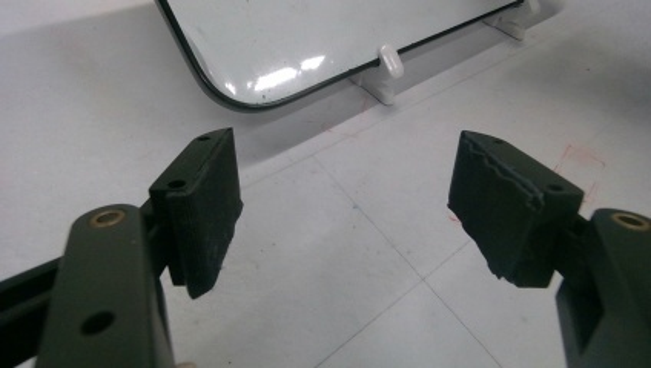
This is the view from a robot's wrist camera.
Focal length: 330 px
Input: Tell me the distance from the viewpoint to the point at x=608, y=85.
Output: 27.7 cm
Input: Between the point at x=579, y=278 and the point at x=459, y=250, which is nearer the lens?
Output: the point at x=579, y=278
Input: What distance separates the point at x=473, y=163 from the camera?
Output: 9.9 cm
Input: how far away is the point at x=396, y=105 from the camera in this shot
Output: 23.6 cm
Input: Could you tell me how far apart the point at x=579, y=278 and the point at x=16, y=200 really are?
Output: 23.0 cm
Input: From the camera's point of view, is the point at x=16, y=200 more than 8 cm away? (yes/no)
Output: yes
Input: What's the distance from my viewpoint to the point at x=243, y=177?
Output: 18.7 cm
